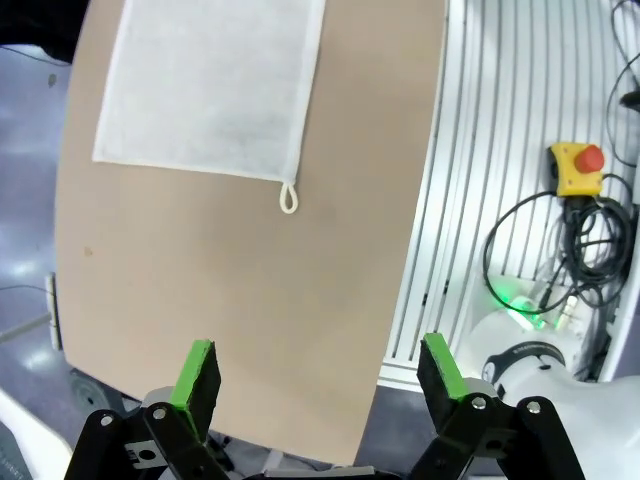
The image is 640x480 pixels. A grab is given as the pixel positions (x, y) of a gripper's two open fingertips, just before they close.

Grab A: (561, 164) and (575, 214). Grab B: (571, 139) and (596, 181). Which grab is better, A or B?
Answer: B

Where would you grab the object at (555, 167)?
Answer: [[581, 199], [586, 139]]

